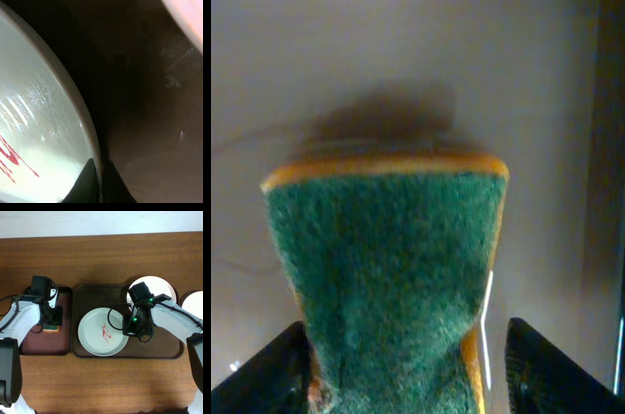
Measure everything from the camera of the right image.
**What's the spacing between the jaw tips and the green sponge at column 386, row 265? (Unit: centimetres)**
Distance is 2.7 centimetres.

